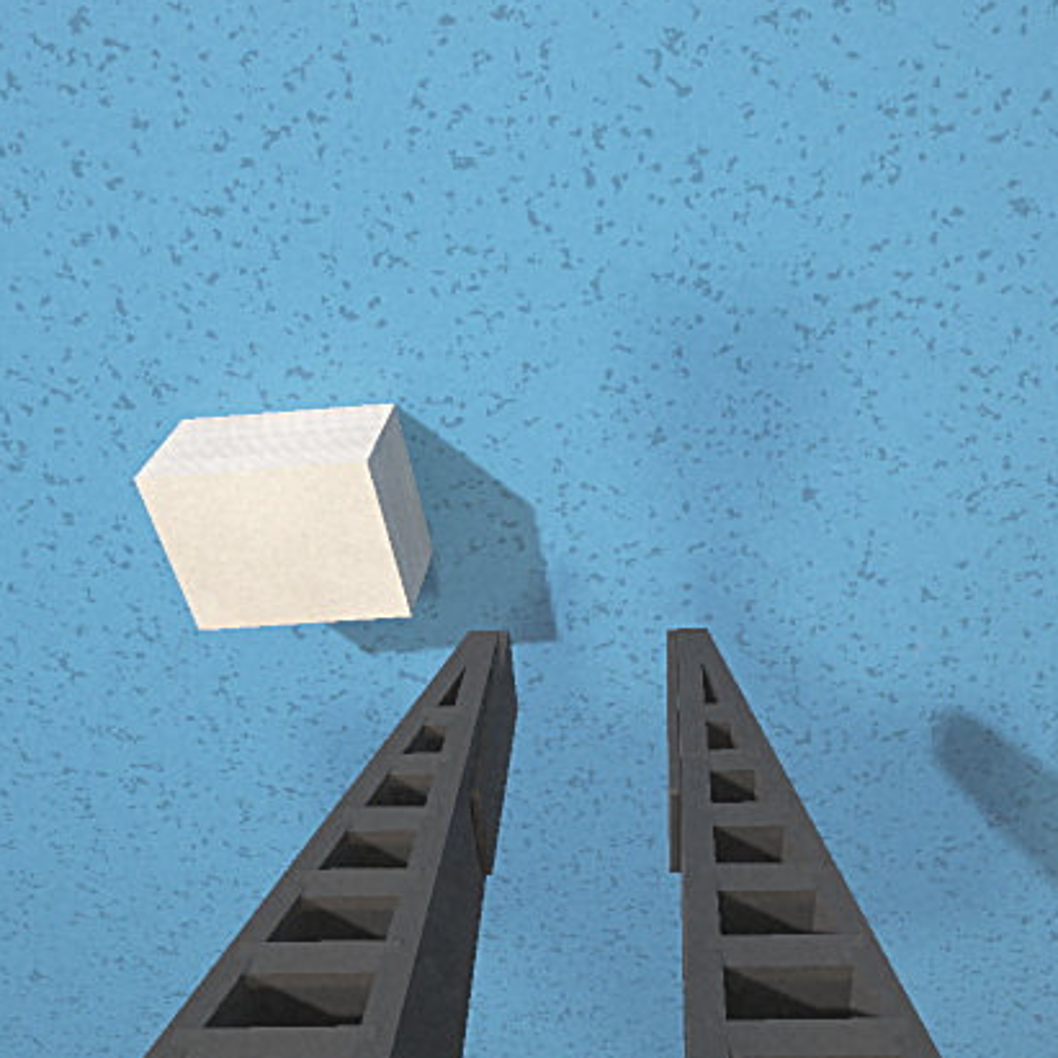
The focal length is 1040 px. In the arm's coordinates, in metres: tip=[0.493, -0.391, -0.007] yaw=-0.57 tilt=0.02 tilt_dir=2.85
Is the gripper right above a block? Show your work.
Block: pixel (289, 516)
Spot straight below the gripper: (615, 432)
Offset right in the image ~ -0.057 m
Offset up in the image ~ -0.006 m
Image right, in the arm's axes = (cos(yaw), sin(yaw)) = (cos(-0.57), sin(-0.57)) = (0.842, -0.540)
Image up, in the arm's axes = (-sin(yaw), cos(yaw)) = (0.540, 0.842)
Move = offset right * image right + offset up * image up = -0.057 * (0.842, -0.540) + (-0.006) * (0.540, 0.842) = (-0.051, 0.026) m
New position = tip + move = (0.493, -0.391) + (-0.051, 0.026) = (0.442, -0.365) m
Distance to move = sqrt((-0.051)**2 + 0.026**2) = 0.057 m
Lined up (within 0.02 m)? 0.057 >= 0.02, so no
